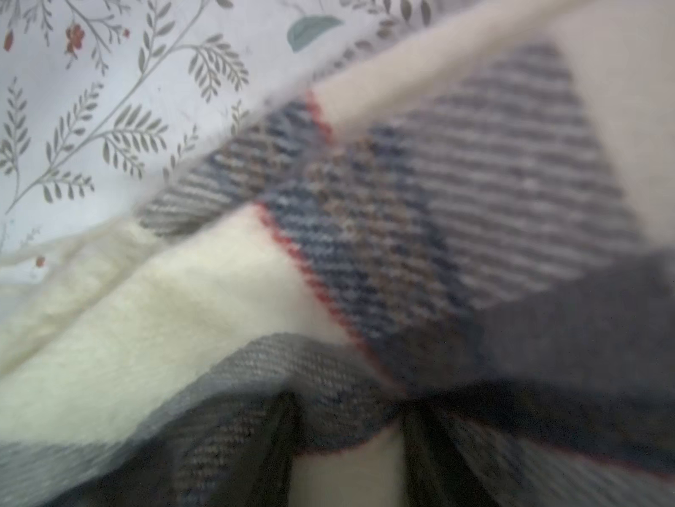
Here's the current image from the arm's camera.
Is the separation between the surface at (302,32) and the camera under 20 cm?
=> yep
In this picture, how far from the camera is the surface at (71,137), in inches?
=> 5.6 in
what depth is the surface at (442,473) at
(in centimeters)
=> 6.3 cm
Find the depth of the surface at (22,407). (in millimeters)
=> 78 mm
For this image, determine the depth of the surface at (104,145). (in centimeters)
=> 13.6 cm
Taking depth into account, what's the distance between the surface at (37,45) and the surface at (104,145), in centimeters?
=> 7.5 cm
